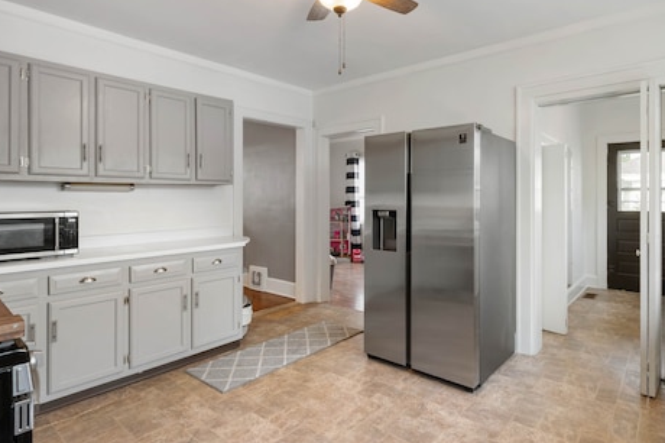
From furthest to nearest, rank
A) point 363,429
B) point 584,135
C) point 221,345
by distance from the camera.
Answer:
point 584,135, point 221,345, point 363,429

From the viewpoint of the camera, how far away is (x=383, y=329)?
3.23 m

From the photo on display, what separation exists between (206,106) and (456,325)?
2.74m

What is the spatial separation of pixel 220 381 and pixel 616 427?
8.27 feet

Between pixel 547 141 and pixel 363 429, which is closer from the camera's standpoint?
pixel 363 429

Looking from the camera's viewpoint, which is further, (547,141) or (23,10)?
(547,141)

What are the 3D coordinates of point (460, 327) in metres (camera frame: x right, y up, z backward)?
(0.89, -0.73, -2.80)

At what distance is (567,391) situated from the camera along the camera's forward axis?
2.74 meters

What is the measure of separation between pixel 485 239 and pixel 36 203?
3.18 metres

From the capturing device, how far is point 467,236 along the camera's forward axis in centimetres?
272

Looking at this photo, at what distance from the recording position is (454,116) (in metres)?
3.66

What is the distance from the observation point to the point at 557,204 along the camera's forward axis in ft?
12.3

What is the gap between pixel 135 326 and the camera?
2943mm

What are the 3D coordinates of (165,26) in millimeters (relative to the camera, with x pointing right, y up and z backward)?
(-1281, 1505, -3066)

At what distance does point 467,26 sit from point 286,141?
2.88 meters

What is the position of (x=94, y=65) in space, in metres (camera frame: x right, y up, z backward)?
(-1.85, 1.22, -3.15)

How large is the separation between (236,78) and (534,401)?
379 centimetres

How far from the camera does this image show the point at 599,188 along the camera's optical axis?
17.8ft

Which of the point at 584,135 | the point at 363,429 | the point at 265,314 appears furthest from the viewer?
the point at 584,135

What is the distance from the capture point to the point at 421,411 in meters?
2.56

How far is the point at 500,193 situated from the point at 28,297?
319 centimetres

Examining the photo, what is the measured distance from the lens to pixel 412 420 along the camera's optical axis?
8.10 ft

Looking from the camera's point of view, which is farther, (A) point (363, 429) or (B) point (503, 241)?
(B) point (503, 241)
